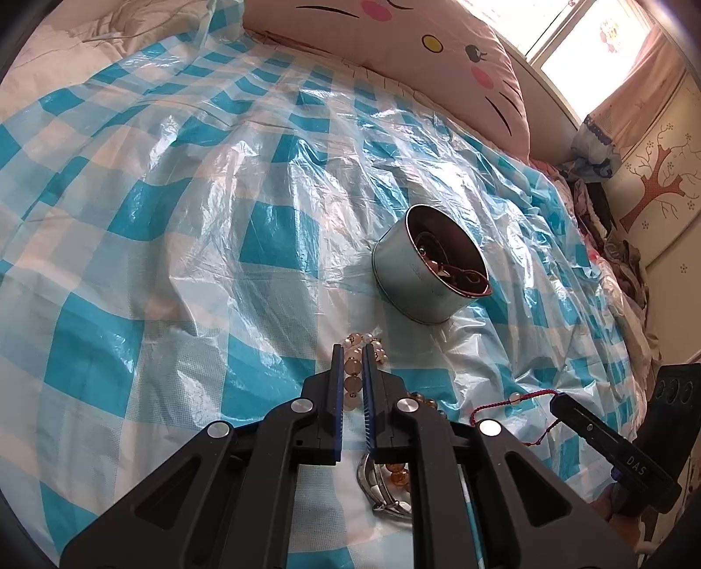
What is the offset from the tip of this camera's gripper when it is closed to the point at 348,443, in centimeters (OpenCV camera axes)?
(0.0, 5.3, 0.0)

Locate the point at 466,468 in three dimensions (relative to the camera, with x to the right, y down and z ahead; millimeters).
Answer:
(36, 56, 62)

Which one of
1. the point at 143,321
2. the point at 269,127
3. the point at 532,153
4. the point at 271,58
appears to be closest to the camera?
the point at 143,321

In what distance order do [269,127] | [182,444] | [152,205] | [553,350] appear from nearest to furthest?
1. [182,444]
2. [152,205]
3. [269,127]
4. [553,350]

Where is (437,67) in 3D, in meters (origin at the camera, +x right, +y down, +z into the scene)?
(0.268, -0.653, 0.581)

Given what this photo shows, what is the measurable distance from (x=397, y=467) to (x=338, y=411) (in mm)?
81

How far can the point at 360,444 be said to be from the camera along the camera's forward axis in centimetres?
13.5

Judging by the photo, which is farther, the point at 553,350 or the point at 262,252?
the point at 553,350

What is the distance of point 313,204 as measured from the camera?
217 mm

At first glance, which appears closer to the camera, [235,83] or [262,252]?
[262,252]

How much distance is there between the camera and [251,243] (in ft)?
0.564

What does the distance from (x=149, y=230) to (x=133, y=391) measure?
107mm

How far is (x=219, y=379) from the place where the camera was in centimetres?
10.7

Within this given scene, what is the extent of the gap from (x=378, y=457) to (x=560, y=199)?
77.8 cm

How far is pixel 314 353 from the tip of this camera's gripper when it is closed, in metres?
0.032

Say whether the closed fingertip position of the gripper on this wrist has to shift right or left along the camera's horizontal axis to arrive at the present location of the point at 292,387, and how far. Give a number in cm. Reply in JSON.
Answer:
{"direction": "left", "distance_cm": 3.0}

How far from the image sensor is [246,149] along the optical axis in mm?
212

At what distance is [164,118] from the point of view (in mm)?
185

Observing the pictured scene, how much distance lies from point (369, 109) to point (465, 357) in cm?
51.1

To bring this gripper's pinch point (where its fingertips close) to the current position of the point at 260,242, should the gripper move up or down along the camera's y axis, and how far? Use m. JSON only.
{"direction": "up", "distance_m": 0.063}

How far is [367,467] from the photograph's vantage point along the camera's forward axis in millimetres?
122

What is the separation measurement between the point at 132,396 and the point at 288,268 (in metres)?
0.124

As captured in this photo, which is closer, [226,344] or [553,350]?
[226,344]

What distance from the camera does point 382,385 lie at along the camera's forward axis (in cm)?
9.1

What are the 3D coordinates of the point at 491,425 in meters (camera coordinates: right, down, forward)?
(0.043, 0.042, 0.065)

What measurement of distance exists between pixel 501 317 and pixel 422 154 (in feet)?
1.038

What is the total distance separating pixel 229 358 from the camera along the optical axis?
0.118m
